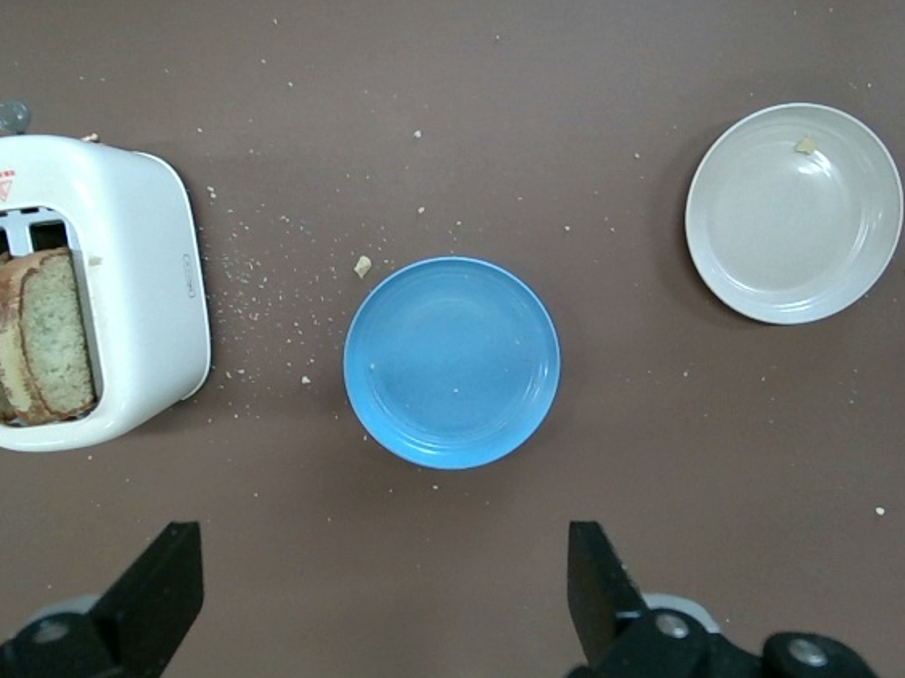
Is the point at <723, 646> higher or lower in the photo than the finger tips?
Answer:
Lower
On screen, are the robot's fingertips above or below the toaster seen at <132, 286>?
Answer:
Below
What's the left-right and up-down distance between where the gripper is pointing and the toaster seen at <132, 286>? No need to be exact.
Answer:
Left by 20 cm; up by 5 cm
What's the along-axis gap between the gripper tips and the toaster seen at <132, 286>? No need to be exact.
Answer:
Approximately 28 cm
